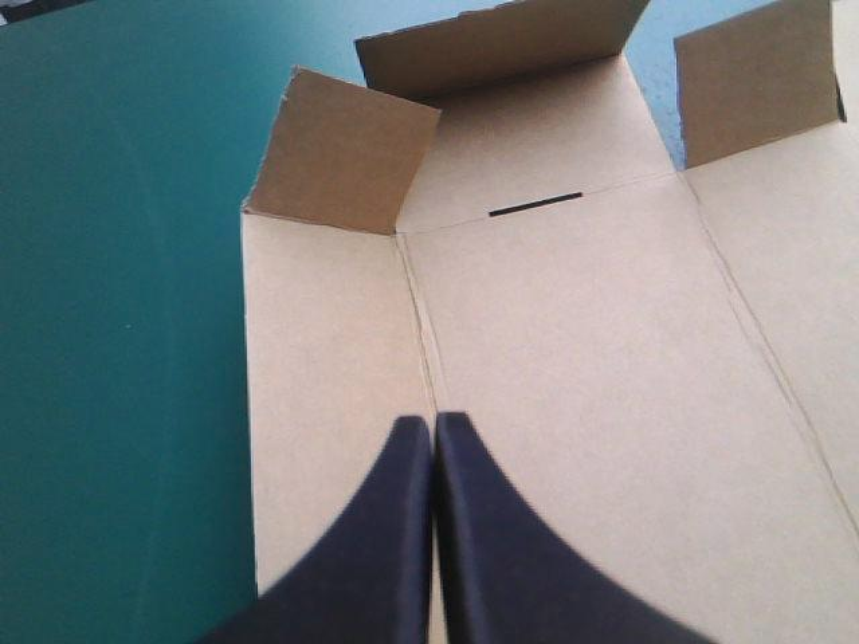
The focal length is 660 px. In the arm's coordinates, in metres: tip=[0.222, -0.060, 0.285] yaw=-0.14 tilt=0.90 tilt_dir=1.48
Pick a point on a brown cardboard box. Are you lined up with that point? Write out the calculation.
Brown cardboard box: at (642, 338)
Spot straight below the gripper: (462, 600)
Offset right in the image ≈ 0.104 m
Offset up in the image ≈ 0.127 m
Image right, in the arm's axes = (cos(yaw), sin(yaw)) = (cos(-0.14), sin(-0.14)) = (0.990, -0.140)
Image up, in the arm's axes = (-sin(yaw), cos(yaw)) = (0.140, 0.990)
Move = offset right · image right + offset up · image up = 0.104 · (0.990, -0.140) + 0.127 · (0.140, 0.990) = (0.121, 0.111) m
New position = tip + move = (0.222, -0.060) + (0.121, 0.111) = (0.343, 0.051) m
Length of the move = √(0.121² + 0.111²) = 0.164 m
Lined up (within 0.02 m)? 0.164 ≥ 0.02, so no
